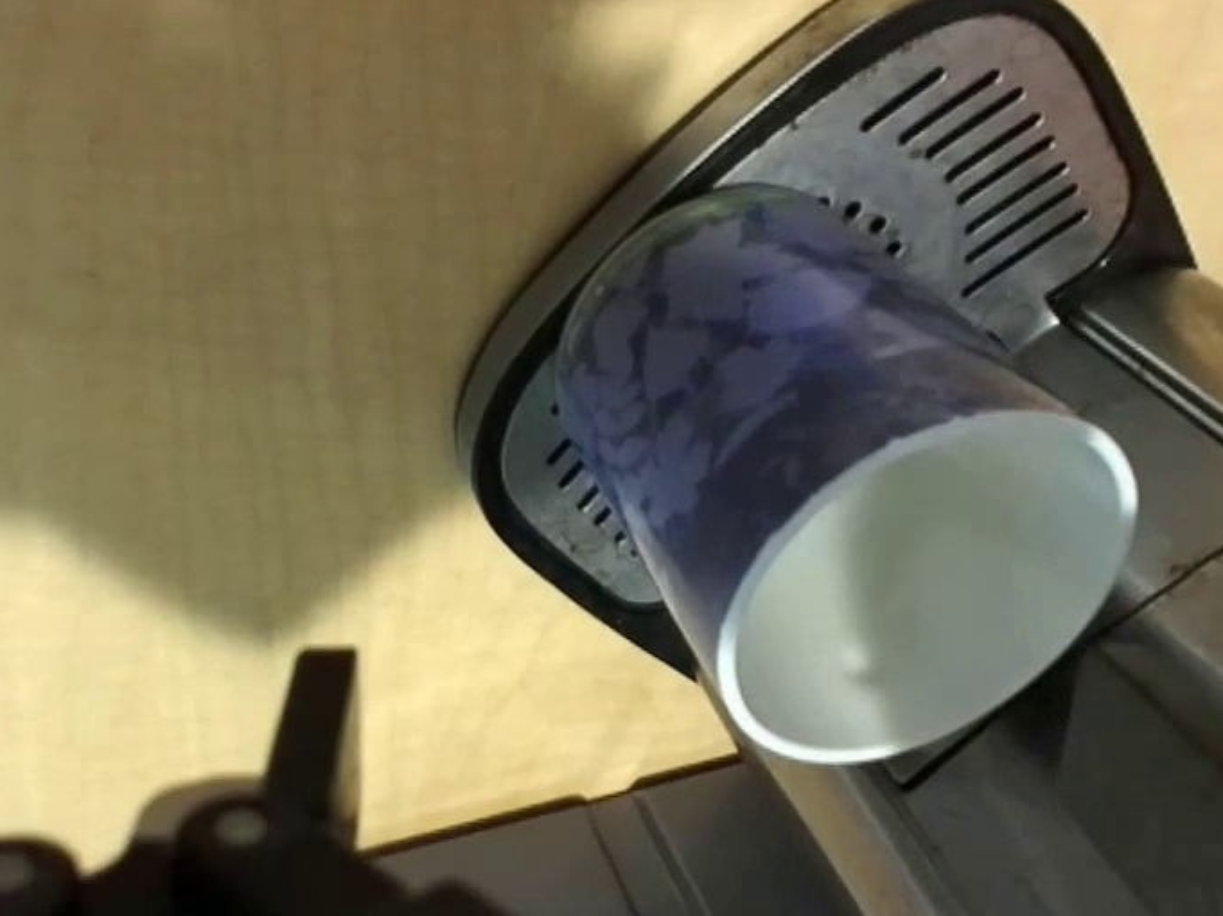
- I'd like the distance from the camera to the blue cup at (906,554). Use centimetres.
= 25.1
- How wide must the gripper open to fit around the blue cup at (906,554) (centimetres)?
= 8.1
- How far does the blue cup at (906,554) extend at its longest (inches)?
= 4.7
